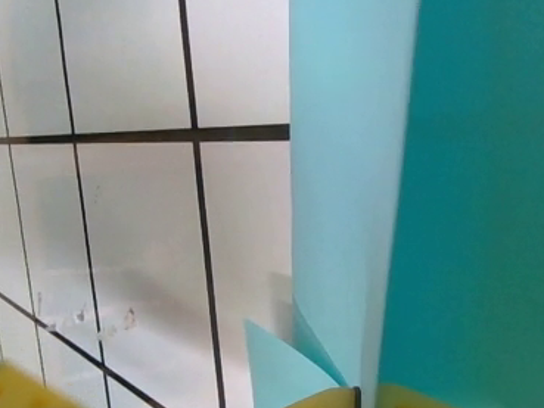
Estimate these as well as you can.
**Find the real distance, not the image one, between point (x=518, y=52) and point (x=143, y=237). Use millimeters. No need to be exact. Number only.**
155

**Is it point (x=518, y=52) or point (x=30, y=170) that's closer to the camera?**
point (x=518, y=52)

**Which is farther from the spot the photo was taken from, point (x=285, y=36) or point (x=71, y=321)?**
point (x=71, y=321)

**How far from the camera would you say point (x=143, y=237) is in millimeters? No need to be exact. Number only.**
211

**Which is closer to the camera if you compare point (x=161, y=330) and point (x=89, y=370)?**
point (x=161, y=330)

